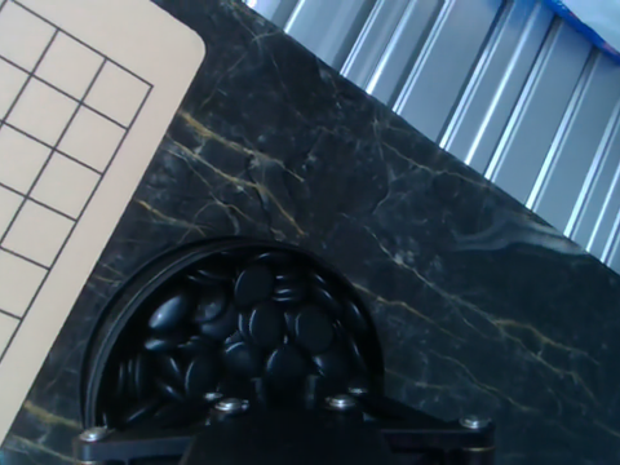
From the viewpoint of this shot, is the point at (x=13, y=319) under 500 millimetres away?
Yes.
I need to know if the dark marble mat at (x=423, y=258) is closer than 100 millimetres to the camera.
No.
Tell me how far into the scene the point at (x=211, y=89) sits, measured from the camera. Roughly is fine.
285 millimetres.
Please compute the straight-line distance between the dark marble mat at (x=423, y=258) and the point at (x=594, y=288). Roughly is fine.
149 millimetres.
Estimate the distance from the camera to the point at (x=457, y=207). Roughly is fine.
357 millimetres.
What distance separates the point at (x=310, y=94) from the camera? Roughly is fine.
310 millimetres.
Check whether the point at (x=594, y=288) lies at a greater depth than the point at (x=359, y=173).
Yes.
